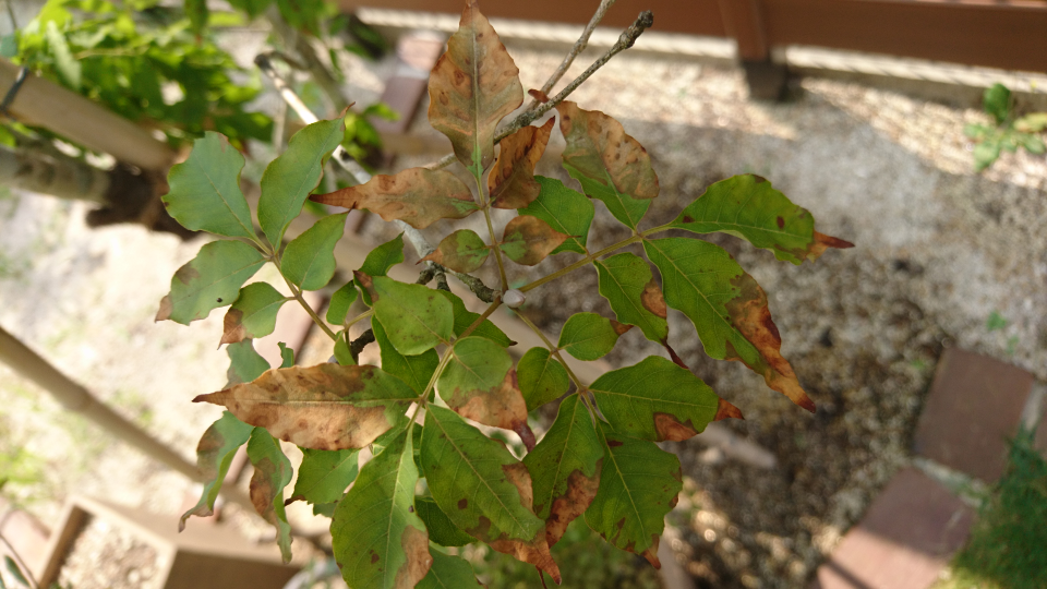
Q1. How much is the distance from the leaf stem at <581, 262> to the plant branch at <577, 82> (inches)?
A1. about 2.5 inches

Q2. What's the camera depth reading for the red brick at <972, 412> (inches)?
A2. about 29.7 inches

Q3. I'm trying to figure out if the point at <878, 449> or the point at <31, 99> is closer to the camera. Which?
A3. the point at <31, 99>

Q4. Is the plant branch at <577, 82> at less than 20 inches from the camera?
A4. yes

